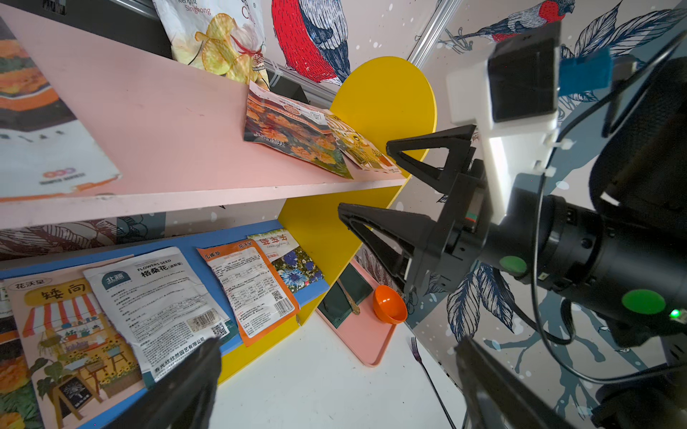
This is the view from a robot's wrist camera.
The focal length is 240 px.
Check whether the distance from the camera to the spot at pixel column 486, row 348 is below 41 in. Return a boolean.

true

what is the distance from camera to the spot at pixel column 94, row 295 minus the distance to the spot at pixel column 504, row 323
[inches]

-15.0

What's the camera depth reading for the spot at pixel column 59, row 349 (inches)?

9.4

